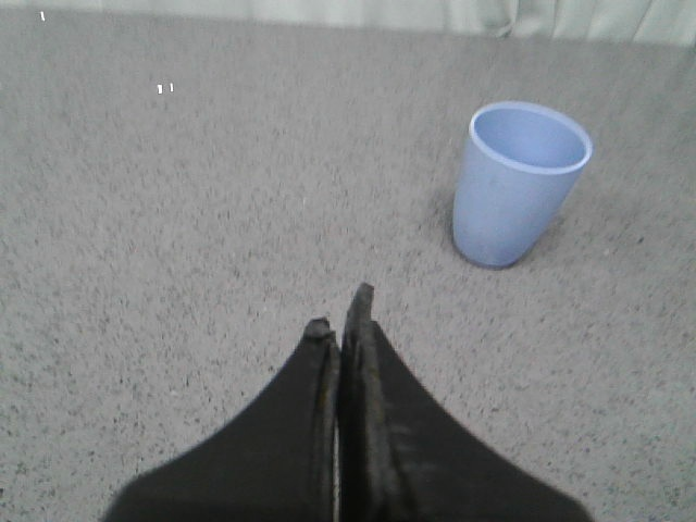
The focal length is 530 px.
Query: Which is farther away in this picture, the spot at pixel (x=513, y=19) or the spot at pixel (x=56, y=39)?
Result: The spot at pixel (x=513, y=19).
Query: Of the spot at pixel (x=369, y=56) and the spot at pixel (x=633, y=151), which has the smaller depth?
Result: The spot at pixel (x=633, y=151).
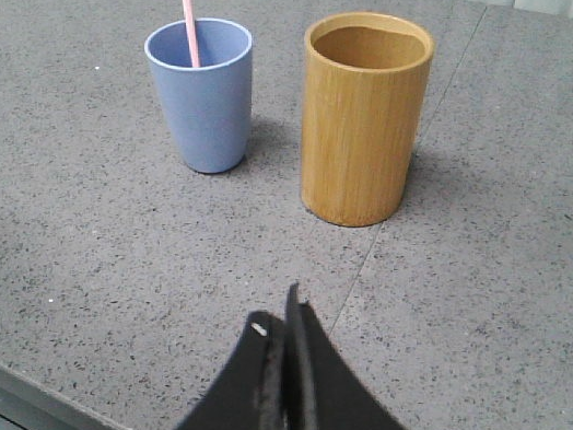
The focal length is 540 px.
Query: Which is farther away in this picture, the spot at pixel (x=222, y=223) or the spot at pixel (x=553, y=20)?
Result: The spot at pixel (x=553, y=20).
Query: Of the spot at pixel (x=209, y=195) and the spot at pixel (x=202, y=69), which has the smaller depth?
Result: The spot at pixel (x=202, y=69).
